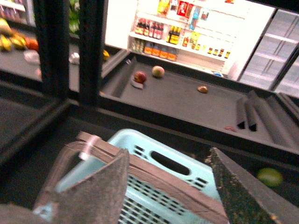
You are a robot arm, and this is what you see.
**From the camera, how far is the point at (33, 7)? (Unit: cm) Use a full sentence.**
In this image, the depth of the point at (33, 7) is roughly 58.2 cm.

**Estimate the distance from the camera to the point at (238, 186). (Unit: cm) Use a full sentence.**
The camera's distance to the point at (238, 186) comes out to 7.2 cm.

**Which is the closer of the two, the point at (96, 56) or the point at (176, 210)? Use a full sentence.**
Of the point at (96, 56) and the point at (176, 210), the lower depth value goes to the point at (176, 210).

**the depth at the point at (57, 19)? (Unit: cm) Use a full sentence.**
From the lens, the point at (57, 19) is about 61.2 cm away.

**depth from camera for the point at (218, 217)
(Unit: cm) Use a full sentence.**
Seen from the camera, the point at (218, 217) lies at a depth of 21.4 cm.

